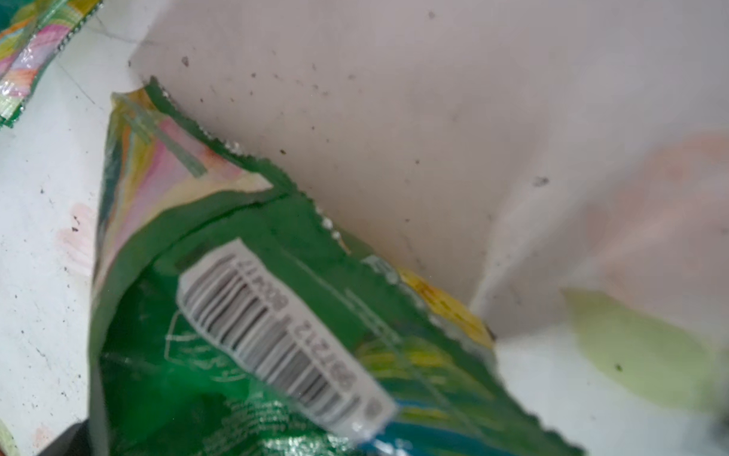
Question: depth from camera for pixel [525, 173]
I need it in centimeters. Tell me briefly.
Answer: It's roughly 10.3 cm from the lens.

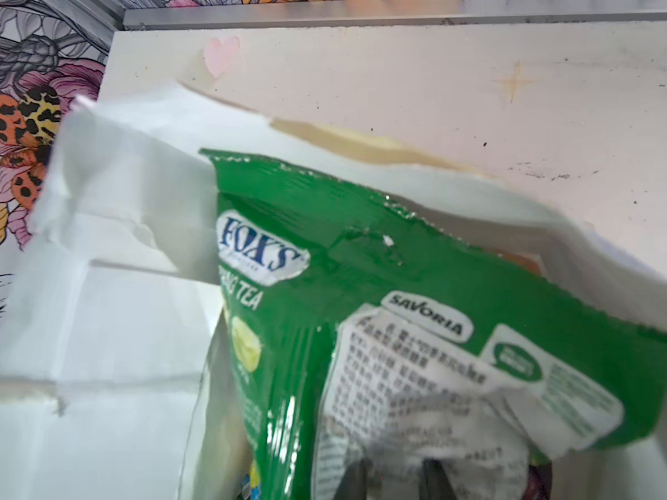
Question: depth from camera for pixel [268, 354]
I need it in centimeters. Tell me briefly.
Answer: It's roughly 9.7 cm from the lens.

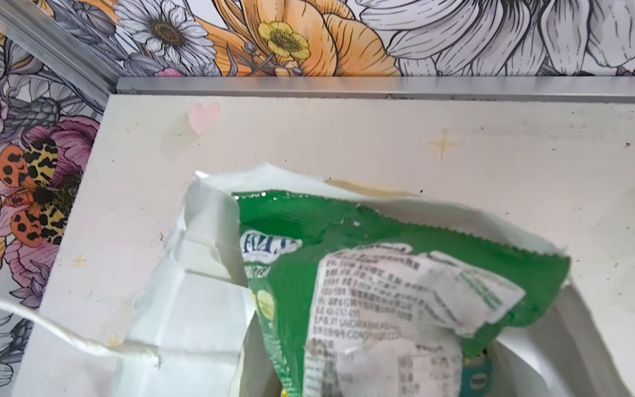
Question: depth from camera for pixel [362, 66]
I need it in centimeters. Tell me briefly.
Answer: It's roughly 48.8 cm from the lens.

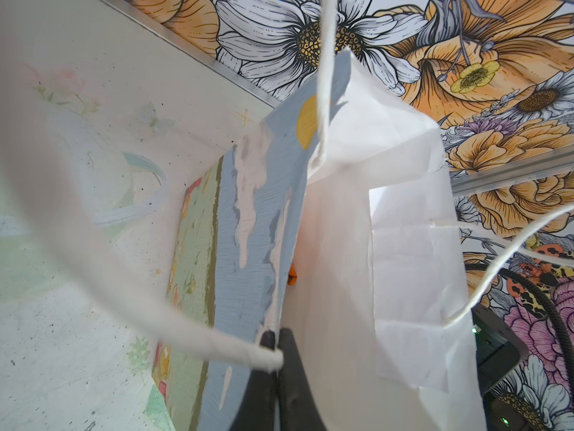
Question: depth from camera for pixel [503, 299]
I need it in centimeters. Tell me briefly.
Answer: It's roughly 59.8 cm from the lens.

